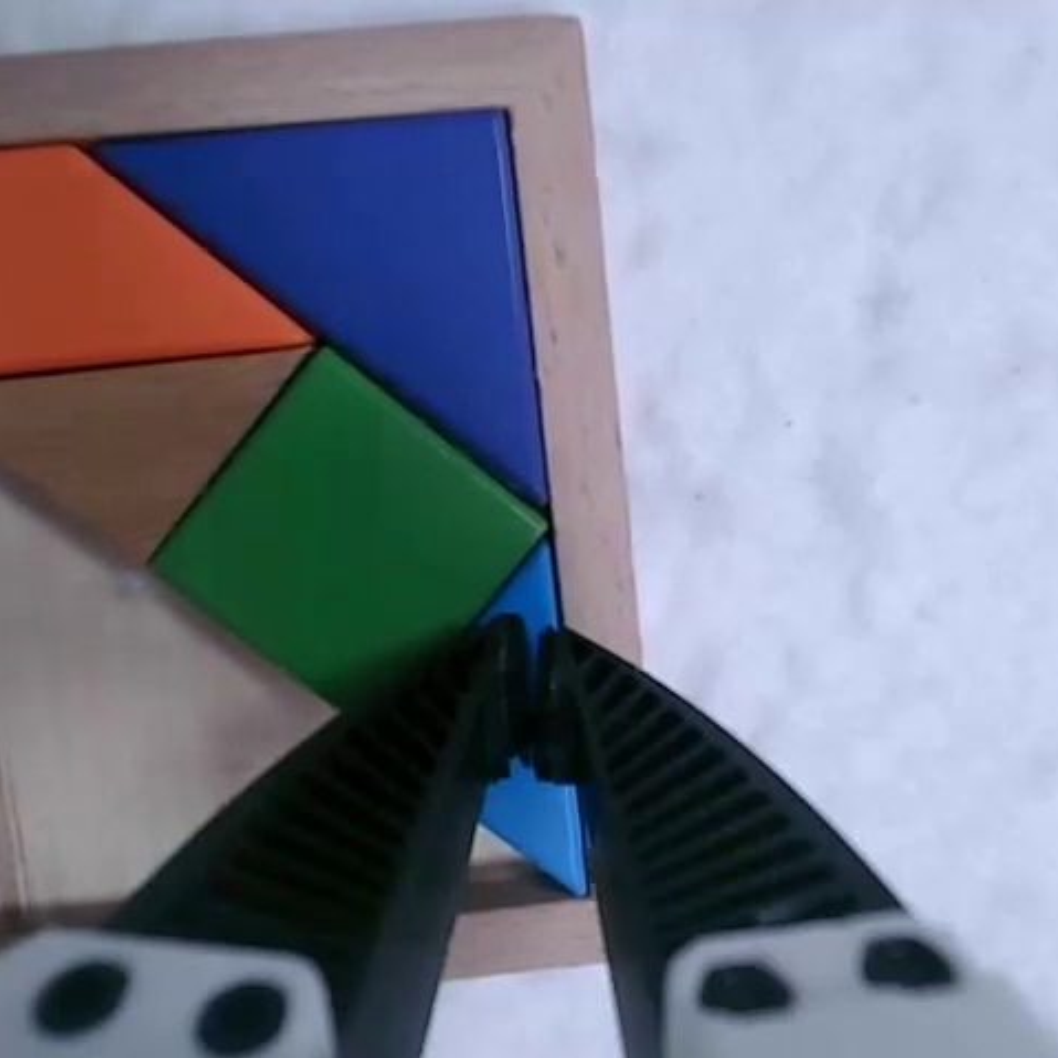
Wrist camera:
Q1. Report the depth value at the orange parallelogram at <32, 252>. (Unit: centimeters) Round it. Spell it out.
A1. twelve centimetres

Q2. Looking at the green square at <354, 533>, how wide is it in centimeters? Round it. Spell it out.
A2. four centimetres

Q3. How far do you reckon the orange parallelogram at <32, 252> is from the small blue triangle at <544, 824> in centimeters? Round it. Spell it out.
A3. ten centimetres

